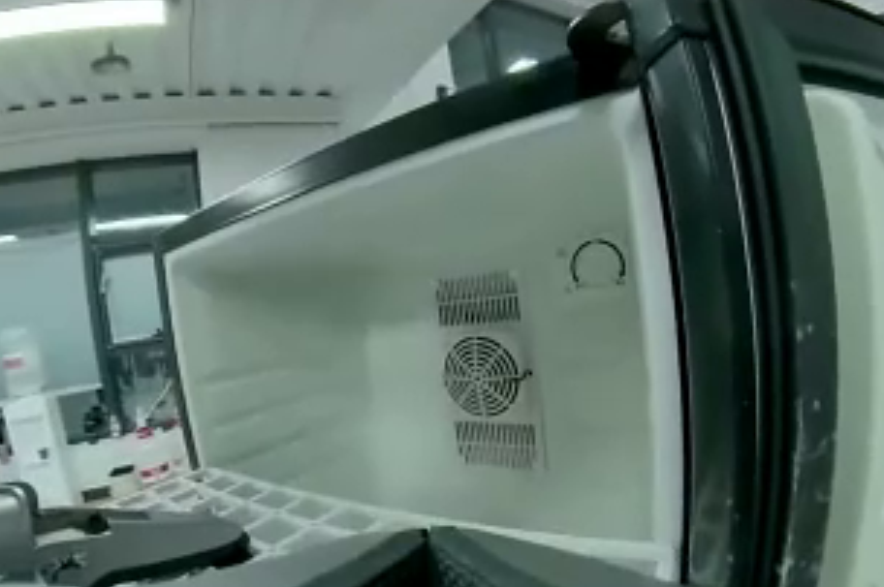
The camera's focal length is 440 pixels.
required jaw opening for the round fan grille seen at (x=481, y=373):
8.5 cm
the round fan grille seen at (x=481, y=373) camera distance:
45.3 cm
